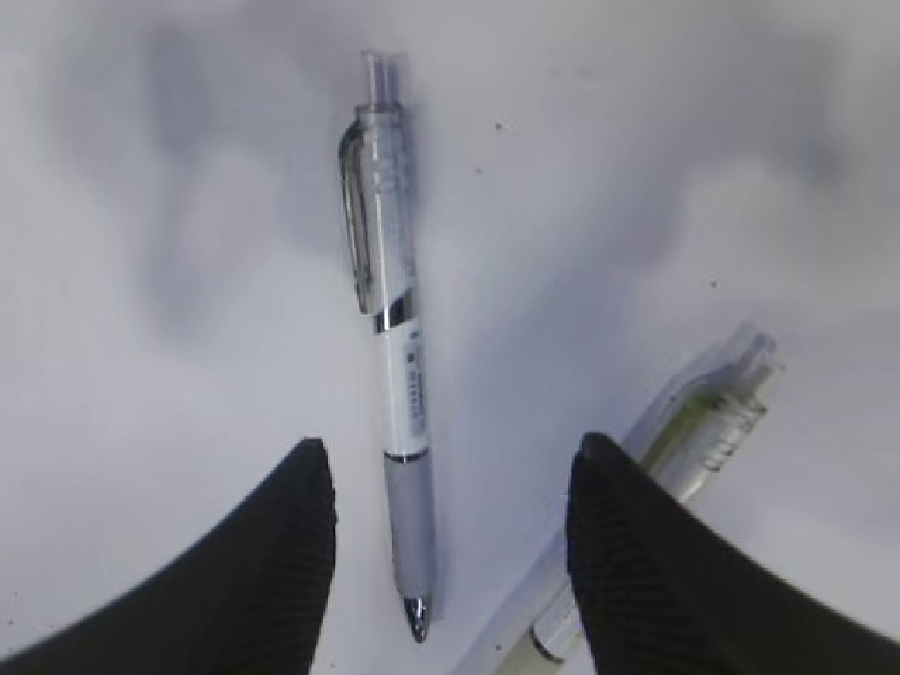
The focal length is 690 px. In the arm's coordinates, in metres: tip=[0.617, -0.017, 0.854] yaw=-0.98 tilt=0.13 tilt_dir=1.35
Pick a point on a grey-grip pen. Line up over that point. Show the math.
Grey-grip pen: pixel (395, 366)
Going straight down, the gripper lands at: (460, 336)
Error right in the picture ≈ -0.016 m
Error up in the picture ≈ -0.005 m
Picture right, in the arm's axes = (cos(yaw), sin(yaw)) = (cos(-0.98), sin(-0.98)) = (0.557, -0.830)
Picture up, in the arm's axes = (-sin(yaw), cos(yaw)) = (0.830, 0.557)
Move = error right · picture right + error up · picture up = -0.016 · (0.557, -0.830) + (-0.005) · (0.830, 0.557) = (-0.013, 0.010) m
New position = tip + move = (0.617, -0.017) + (-0.013, 0.010) = (0.604, -0.007) m
Length of the move = √((-0.013)² + 0.010²) = 0.016 m
Lined up to begin with (within 0.02 m)? 0.016 < 0.02, so yes
